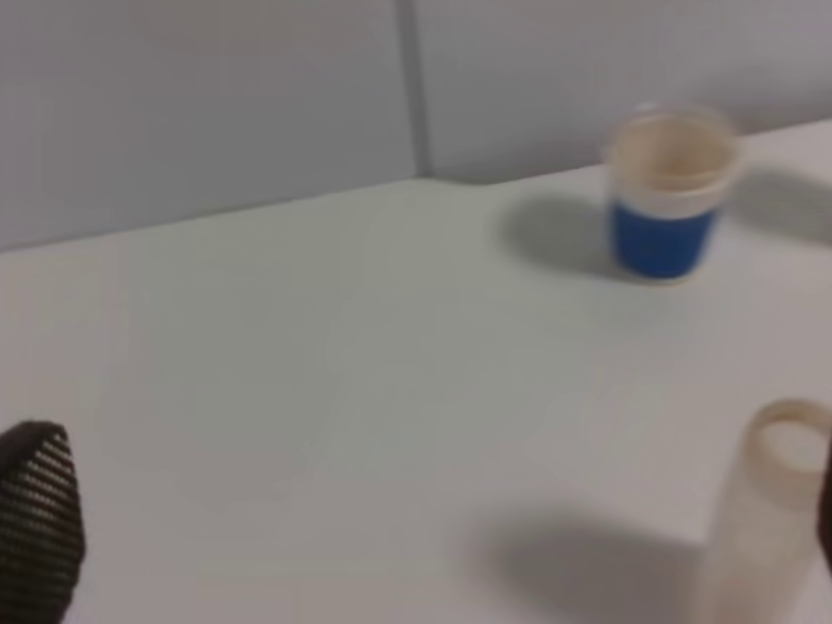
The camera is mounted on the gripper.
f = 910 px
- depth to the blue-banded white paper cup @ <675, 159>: 56.8 cm
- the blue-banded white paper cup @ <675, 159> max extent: 10.7 cm
